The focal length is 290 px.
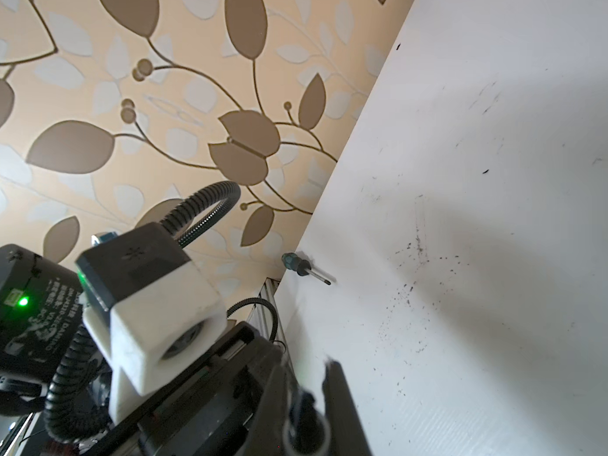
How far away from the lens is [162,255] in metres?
0.105

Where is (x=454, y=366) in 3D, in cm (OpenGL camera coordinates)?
(12.9, -11.1, -25.8)

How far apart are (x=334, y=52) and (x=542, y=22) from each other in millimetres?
410

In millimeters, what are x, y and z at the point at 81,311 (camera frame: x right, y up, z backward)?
(-123, -43, -165)

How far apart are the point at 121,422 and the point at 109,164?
0.580m

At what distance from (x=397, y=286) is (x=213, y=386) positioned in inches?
9.92

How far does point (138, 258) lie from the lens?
0.334 ft

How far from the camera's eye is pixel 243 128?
625 mm

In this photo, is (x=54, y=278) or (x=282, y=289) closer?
(x=54, y=278)

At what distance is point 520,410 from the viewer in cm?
20.7

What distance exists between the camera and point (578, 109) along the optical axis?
23.3 centimetres

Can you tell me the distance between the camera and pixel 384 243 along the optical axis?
0.396 metres

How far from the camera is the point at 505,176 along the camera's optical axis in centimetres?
27.1

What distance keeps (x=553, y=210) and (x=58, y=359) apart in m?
0.342

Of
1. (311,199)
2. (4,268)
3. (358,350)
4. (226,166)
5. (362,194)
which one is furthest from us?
(311,199)

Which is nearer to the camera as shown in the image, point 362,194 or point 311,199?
point 362,194

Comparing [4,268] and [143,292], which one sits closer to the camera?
[143,292]

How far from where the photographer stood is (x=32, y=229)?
0.591 m

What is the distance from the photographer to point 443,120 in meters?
0.372

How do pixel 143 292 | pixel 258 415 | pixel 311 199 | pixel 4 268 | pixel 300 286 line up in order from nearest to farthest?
1. pixel 258 415
2. pixel 143 292
3. pixel 4 268
4. pixel 300 286
5. pixel 311 199

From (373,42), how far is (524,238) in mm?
559

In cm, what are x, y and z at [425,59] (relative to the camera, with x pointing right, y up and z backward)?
(19.3, 25.1, -45.6)
